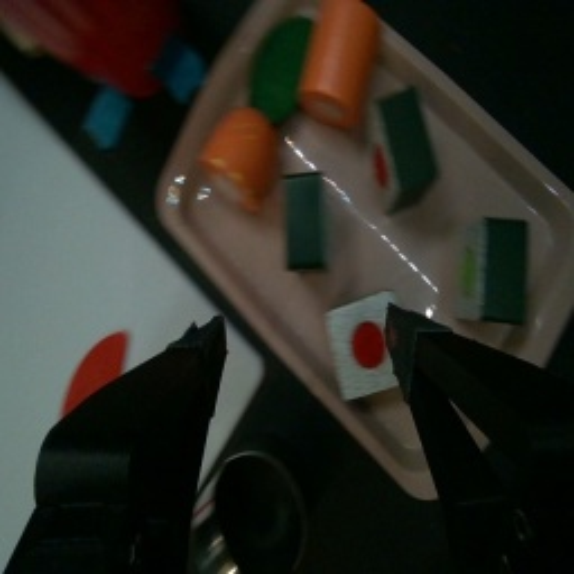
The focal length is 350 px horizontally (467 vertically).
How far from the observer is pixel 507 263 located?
6.32 inches

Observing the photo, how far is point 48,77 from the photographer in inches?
9.53

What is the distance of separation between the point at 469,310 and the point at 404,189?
5.7cm

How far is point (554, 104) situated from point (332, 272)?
0.448 feet

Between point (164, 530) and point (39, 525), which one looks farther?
point (164, 530)

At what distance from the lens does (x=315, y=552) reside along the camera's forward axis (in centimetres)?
20.6

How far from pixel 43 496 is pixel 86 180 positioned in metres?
0.201

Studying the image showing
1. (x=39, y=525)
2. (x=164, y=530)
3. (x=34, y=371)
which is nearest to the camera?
(x=39, y=525)

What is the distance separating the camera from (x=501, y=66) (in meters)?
0.193

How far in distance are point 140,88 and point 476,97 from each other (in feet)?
0.653

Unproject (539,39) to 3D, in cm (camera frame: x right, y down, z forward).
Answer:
(13.8, -10.2, 19.0)

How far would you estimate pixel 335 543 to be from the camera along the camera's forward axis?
0.668ft

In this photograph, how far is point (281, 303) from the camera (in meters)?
0.211

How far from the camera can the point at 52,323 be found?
23.1cm

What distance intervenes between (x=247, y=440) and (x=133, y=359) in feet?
0.272

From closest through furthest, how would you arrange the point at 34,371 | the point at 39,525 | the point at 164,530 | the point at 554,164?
the point at 39,525 → the point at 164,530 → the point at 554,164 → the point at 34,371

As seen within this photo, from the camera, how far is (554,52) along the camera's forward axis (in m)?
0.189

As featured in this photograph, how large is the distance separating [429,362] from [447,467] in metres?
0.024

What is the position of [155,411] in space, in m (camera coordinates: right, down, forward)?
(-0.031, 0.022, 0.083)

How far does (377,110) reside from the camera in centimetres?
17.1

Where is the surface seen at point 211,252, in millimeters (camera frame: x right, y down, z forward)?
(-45, -16, 213)

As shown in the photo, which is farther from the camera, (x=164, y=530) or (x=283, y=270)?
(x=283, y=270)

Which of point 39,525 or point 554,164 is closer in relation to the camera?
point 39,525
